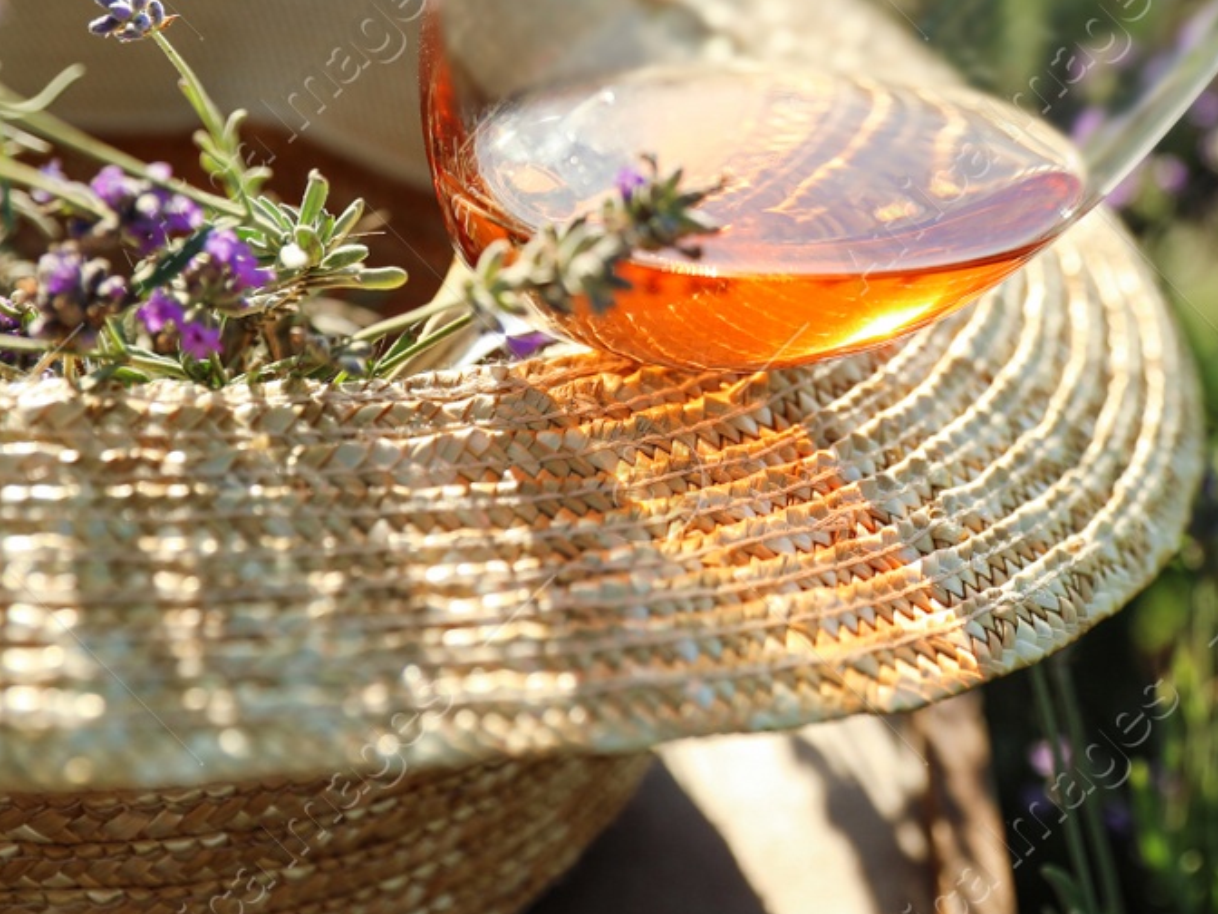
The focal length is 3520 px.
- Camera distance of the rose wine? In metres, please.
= 0.365
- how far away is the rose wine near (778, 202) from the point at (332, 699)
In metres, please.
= 0.074
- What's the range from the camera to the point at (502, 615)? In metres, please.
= 0.336
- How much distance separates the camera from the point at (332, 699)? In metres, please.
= 0.320
